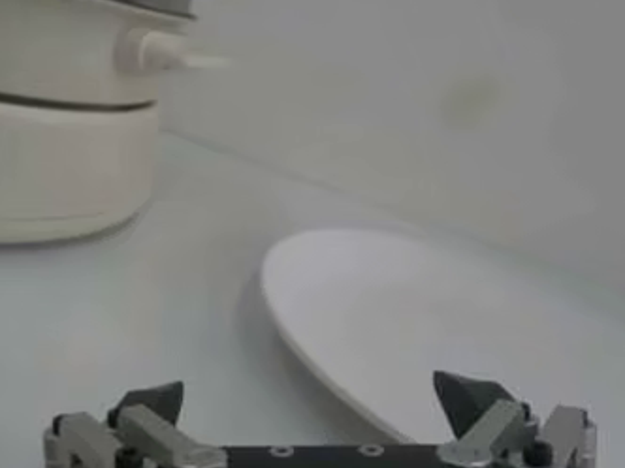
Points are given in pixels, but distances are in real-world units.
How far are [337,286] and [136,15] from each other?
207 mm

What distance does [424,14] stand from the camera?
660mm

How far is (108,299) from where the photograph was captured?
0.333 meters

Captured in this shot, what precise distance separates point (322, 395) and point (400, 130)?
0.437m

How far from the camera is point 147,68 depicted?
1.162 ft

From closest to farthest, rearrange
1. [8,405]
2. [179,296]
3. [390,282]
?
[8,405]
[179,296]
[390,282]

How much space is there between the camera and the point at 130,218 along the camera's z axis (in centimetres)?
44.9

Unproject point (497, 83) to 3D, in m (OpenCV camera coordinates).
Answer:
(0.195, -0.159, 0.666)

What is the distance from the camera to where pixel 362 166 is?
70.7cm

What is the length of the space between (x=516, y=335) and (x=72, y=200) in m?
0.316

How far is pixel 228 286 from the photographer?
1.298 ft

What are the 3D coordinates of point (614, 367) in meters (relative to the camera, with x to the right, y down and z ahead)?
(0.207, 0.092, 0.432)

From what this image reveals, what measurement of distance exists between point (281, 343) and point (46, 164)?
0.539 feet

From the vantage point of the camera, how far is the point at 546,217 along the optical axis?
27.54 inches

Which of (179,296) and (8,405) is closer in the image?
(8,405)

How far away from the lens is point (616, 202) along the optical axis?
2.248ft

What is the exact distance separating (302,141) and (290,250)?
32.2 cm

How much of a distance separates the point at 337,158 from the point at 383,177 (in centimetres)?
5.5

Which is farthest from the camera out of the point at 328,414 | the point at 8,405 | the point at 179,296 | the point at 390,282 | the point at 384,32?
the point at 384,32

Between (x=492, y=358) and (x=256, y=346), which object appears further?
(x=492, y=358)

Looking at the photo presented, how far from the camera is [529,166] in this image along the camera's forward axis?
27.00 inches

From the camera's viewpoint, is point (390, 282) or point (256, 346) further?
point (390, 282)

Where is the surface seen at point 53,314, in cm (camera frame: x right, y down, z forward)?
(-13.0, 4.1, 30.4)
